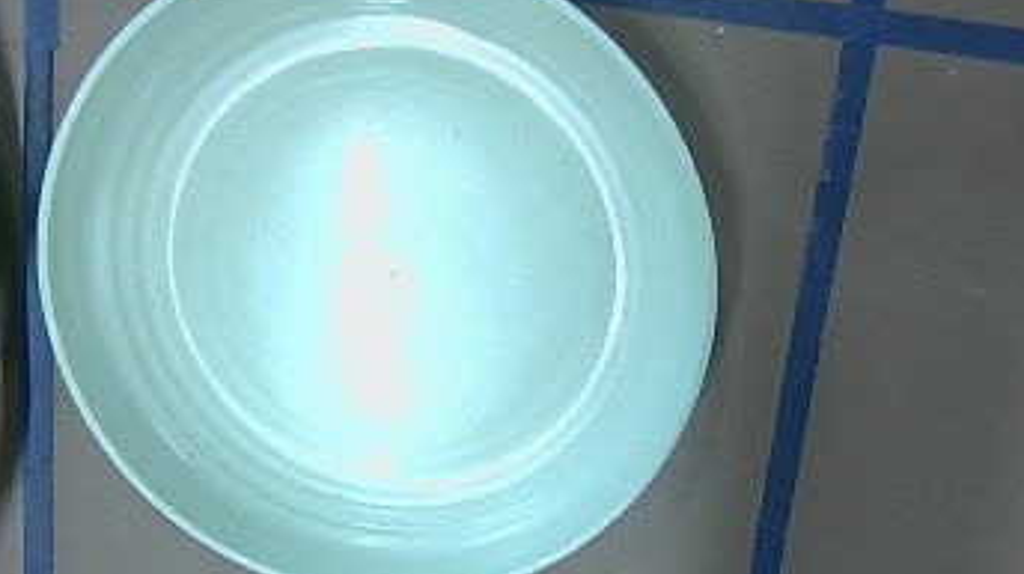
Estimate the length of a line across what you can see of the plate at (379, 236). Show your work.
Physical size ≈ 19.4 cm
Edge pixels: (40, 266), (712, 266)
Apparent size = 712 − 40 = 672 px
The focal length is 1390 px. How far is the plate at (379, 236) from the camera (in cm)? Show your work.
Depth = focal length × physical size / apparent size = 1390 × 19.4 / 672 = 40.1 cm
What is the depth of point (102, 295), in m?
0.412
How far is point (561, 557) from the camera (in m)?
0.455
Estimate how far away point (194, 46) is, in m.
0.390
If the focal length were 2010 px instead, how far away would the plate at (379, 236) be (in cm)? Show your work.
Depth = focal length × physical size / apparent size = 2010 × 19.4 / 672 = 58.0 cm
